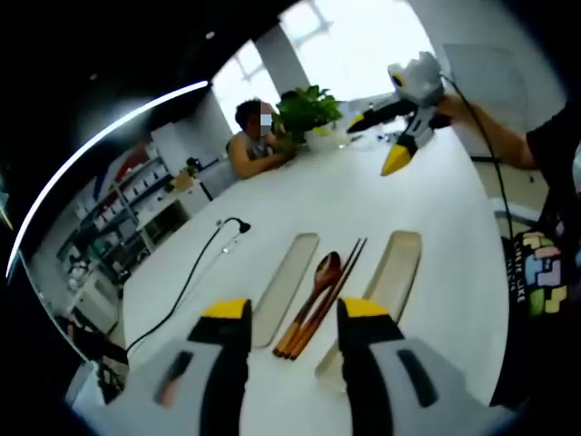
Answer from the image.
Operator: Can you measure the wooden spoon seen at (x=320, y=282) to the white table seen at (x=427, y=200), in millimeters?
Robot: 271 millimeters.
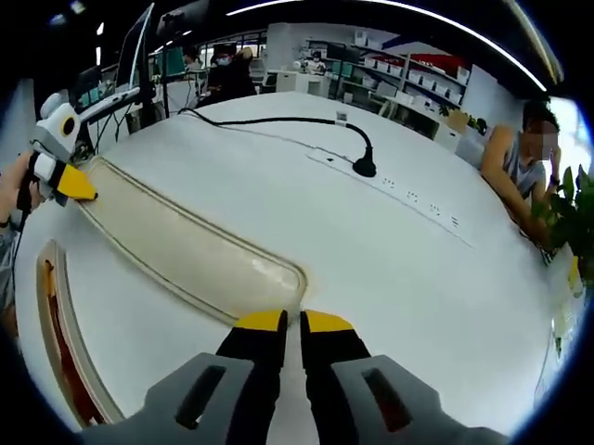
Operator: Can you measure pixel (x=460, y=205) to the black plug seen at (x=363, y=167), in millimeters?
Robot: 218 millimeters.
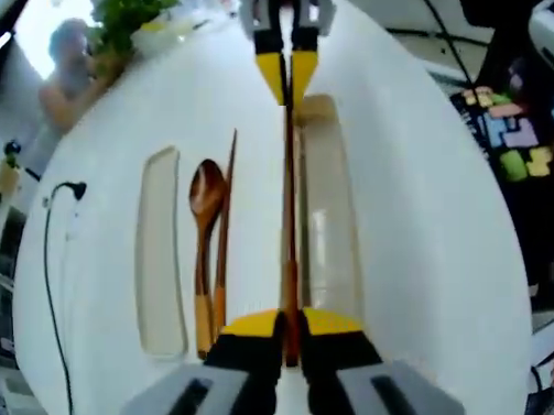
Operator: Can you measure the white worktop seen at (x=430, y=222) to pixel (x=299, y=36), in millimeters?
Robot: 179 millimeters.
